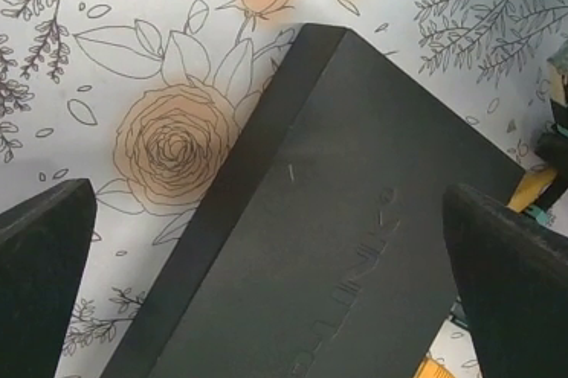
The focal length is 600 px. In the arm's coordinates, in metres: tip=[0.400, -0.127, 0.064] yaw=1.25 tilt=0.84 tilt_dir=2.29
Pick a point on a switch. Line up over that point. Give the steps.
Switch: pixel (315, 258)
Where the gripper would land: (199, 161)
Gap right in the picture ≈ 0.027 m
Gap up in the picture ≈ -0.028 m
Picture right, in the arm's axes = (cos(yaw), sin(yaw)) = (cos(1.25), sin(1.25)) = (0.315, 0.949)
Picture up, in the arm's axes = (-sin(yaw), cos(yaw)) = (-0.949, 0.315)
Move = gap right * picture right + gap up * picture up = 0.027 * (0.315, 0.949) + (-0.028) * (-0.949, 0.315) = (0.035, 0.017) m
New position = tip + move = (0.400, -0.127) + (0.035, 0.017) = (0.435, -0.110) m
Distance to move = sqrt(0.035^2 + 0.017^2) = 0.039 m
Lined up to begin with (within 0.02 m)? 0.039 >= 0.02, so no
